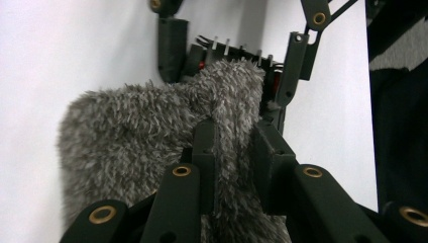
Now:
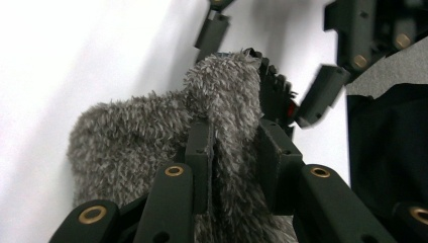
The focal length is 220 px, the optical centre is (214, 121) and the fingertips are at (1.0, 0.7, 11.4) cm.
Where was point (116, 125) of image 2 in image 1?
[104, 115]
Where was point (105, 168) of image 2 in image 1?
[91, 167]
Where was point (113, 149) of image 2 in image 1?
[100, 144]
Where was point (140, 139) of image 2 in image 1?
[130, 133]
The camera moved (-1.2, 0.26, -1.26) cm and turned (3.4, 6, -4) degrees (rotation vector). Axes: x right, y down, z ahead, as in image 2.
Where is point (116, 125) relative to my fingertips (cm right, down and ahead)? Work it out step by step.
In image 1: (104, 115)
Lens distortion: small
Corrected for the turn = (104, 115) rotated by (-3.4, -6, 4) degrees = (74, 119)
Parallax in x = 74 - 116 = -42 px
Pixels from centre = 74 - 214 = -140 px
Depth = (focal length · move right - pixels from centre · move ahead) / parallax = (220 · (-1.2) - (-140) · (-1.26)) / (-42) = (-264 - 176.4) / (-42) = -440.4 / (-42) = 10.5 cm
Right of the camera = (x - centre x) · depth / focal length = (116 - 214) · 10.5 / 220 = -4.7 cm
Down from the camera = (y - centre y) · depth / focal length = (125 - 121) · 10.5 / 220 = 0.2 cm
From the fingertips = (right, down, depth) - fingertips = (-4.7, 0.2, 10.5) - (1.0, 0.7, 11.4) = (-5.7, -0.5, -0.9) cm
Between the fingers? no
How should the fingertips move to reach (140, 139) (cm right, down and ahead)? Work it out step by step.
In image 1: (130, 133)
Lens distortion: small
Corrected for the turn = (130, 133) rotated by (-3.4, -6, 4) degrees = (101, 140)
Parallax in x = 101 - 140 = -39 px
Pixels from centre = 101 - 214 = -113 px
Depth = (focal length · move right - pixels from centre · move ahead) / parallax = (220 · (-1.2) - (-113) · (-1.26)) / (-39) = (-264 - 142.38) / (-39) = -406.38 / (-39) = 10.4 cm
Right of the camera = (x - centre x) · depth / focal length = (140 - 214) · 10.4 / 220 = -3.5 cm
Down from the camera = (y - centre y) · depth / focal length = (139 - 121) · 10.4 / 220 = 0.9 cm
From the fingertips = (right, down, depth) - fingertips = (-3.5, 0.9, 10.4) - (1.0, 0.7, 11.4) = (-4.5, 0.2, -1.0) cm
Between the fingers? maybe
